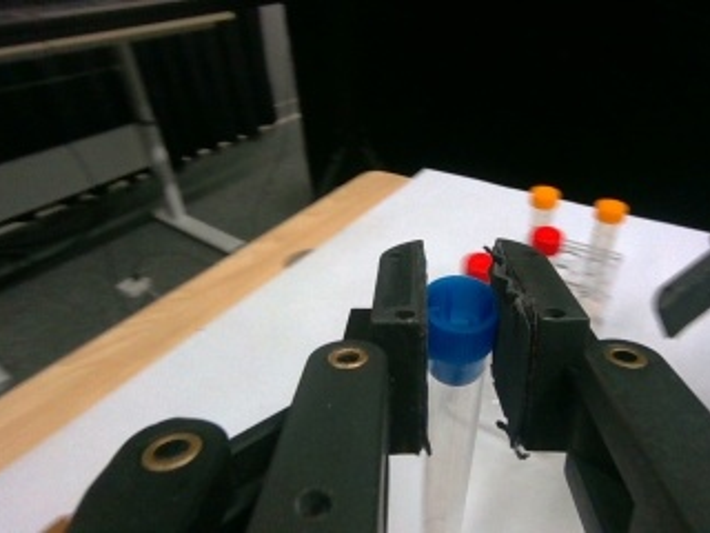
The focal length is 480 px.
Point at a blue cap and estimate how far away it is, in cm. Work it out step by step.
Location: (462, 305)
Endpoints: (462, 276), (462, 383)
Size in the image = 383 - 276 = 107 px
True size ≈ 2.1 cm
Depth = focal length · true size / size in the image = 480 · 2.1 / 107 = 9.4 cm
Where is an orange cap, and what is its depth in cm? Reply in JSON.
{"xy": [611, 207], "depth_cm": 35.2}
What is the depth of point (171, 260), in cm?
163.4
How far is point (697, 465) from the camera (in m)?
0.049
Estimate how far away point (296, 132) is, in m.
2.675
